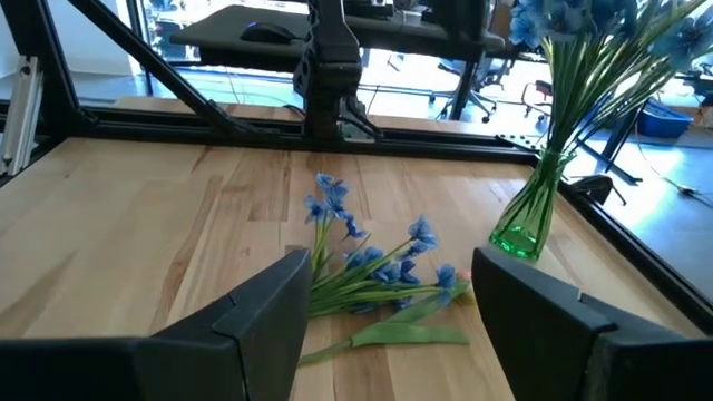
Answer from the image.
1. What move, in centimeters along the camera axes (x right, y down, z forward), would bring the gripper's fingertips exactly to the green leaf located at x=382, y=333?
(0.5, 9.0, 18.6)
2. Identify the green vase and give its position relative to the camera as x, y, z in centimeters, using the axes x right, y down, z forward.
(17.3, 3.8, 40.2)
